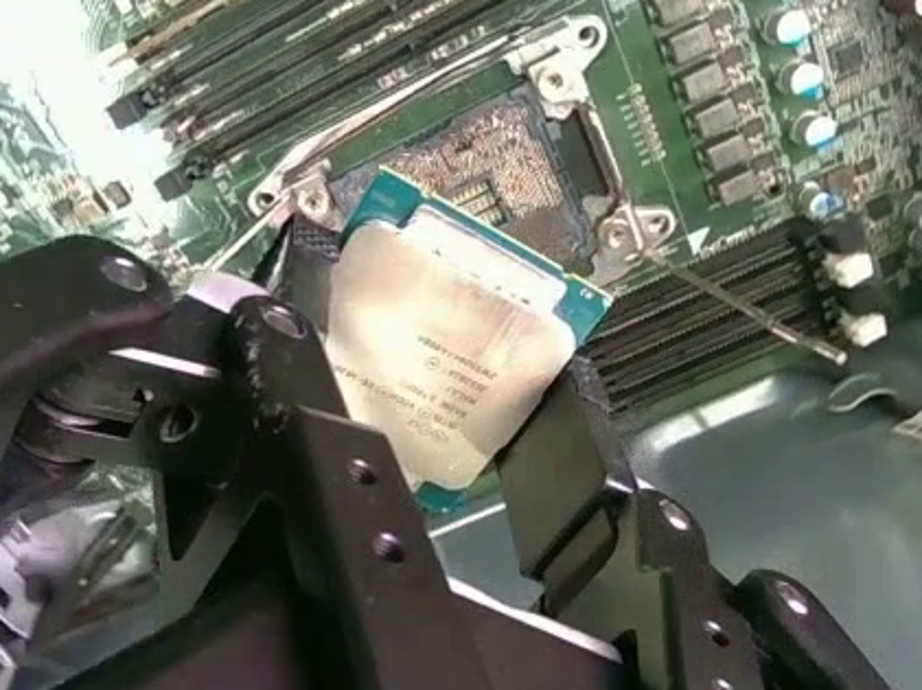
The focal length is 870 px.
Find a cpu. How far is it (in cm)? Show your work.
Location: (458, 355)
Opposite edges: (344, 226), (530, 412)
Size in the image = sqrt((530 - 344)^2 + (412 - 226)^2) = 263 px
Real size: about 4.4 cm
Distance from the camera = focal length * real size / size in the image = 870 * 4.4 / 263 = 14.6 cm
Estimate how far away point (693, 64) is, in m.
0.222
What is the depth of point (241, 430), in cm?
10.6
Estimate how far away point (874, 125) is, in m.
0.232
